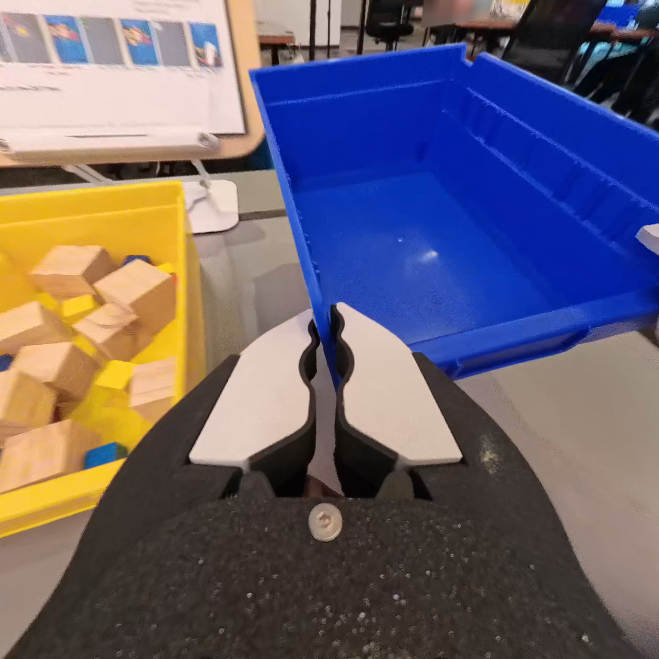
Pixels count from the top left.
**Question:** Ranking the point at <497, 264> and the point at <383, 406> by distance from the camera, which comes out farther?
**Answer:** the point at <497, 264>

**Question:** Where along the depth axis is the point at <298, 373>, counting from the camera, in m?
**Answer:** about 0.087 meters

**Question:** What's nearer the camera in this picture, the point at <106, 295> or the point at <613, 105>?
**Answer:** the point at <106, 295>

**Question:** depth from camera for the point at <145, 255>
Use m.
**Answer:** about 0.351 meters

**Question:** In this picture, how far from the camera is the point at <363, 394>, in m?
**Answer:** about 0.079 meters

